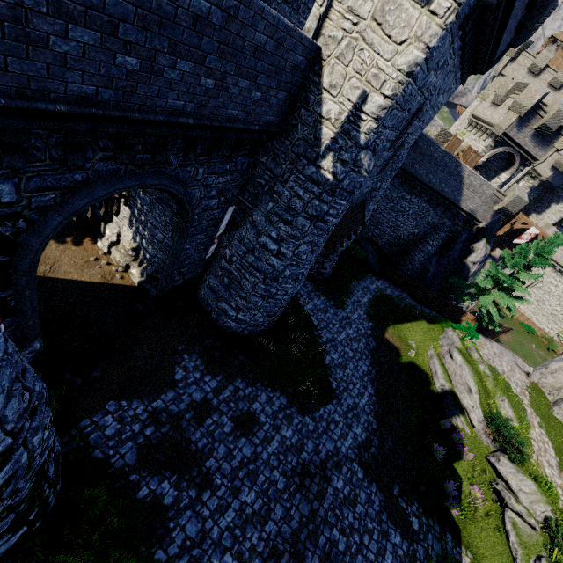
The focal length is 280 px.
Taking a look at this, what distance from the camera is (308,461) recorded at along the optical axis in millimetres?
11453

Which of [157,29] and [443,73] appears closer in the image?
[157,29]

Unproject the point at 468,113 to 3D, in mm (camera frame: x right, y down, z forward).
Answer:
(26355, -23750, 39688)

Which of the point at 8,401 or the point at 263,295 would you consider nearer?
the point at 8,401

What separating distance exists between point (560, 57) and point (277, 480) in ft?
208

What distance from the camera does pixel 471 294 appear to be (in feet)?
83.1

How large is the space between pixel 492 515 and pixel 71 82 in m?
21.4

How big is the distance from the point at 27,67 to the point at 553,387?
31803mm

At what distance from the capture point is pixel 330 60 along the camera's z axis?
8398mm

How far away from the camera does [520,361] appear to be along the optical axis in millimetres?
29984

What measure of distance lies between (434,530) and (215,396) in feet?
35.7

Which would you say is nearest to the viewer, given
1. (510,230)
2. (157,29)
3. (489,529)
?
(157,29)

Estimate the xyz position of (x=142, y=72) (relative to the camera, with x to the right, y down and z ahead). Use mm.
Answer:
(-2463, -3714, 5004)

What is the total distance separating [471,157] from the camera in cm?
2509

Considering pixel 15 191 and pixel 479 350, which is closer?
pixel 15 191

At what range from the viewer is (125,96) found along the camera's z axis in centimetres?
507

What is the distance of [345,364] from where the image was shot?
52.7 feet

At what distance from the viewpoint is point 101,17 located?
4035 millimetres

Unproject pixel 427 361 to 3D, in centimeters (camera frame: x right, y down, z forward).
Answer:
(1027, 558, 1973)

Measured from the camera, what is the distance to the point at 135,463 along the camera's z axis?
8.74 metres

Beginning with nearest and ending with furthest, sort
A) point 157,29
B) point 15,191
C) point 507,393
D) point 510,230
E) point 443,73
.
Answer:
point 157,29, point 15,191, point 443,73, point 507,393, point 510,230

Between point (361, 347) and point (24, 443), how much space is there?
53.0 ft

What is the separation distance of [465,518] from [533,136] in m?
28.8
